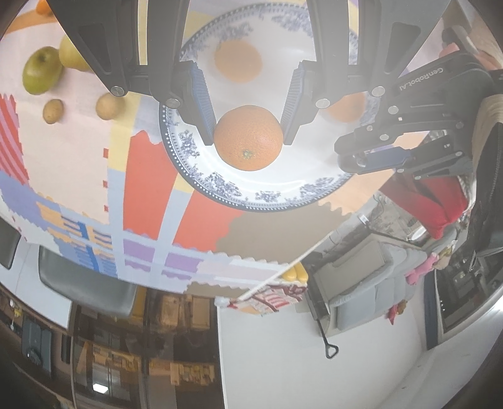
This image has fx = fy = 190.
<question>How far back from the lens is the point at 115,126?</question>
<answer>15.3 centimetres</answer>
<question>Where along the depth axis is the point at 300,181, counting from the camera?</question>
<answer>21.9 centimetres</answer>
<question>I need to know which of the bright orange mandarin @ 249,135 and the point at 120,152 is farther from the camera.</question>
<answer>The point at 120,152</answer>
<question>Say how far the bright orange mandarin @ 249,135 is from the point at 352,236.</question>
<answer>201.9 centimetres</answer>
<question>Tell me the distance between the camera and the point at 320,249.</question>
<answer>183.5 centimetres</answer>
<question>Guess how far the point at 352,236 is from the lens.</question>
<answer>174.6 centimetres</answer>
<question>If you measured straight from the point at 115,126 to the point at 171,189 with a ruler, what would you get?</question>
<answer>9.9 centimetres</answer>
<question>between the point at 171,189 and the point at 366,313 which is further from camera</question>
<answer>The point at 366,313</answer>
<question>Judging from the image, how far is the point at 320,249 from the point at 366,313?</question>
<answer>107.6 centimetres</answer>
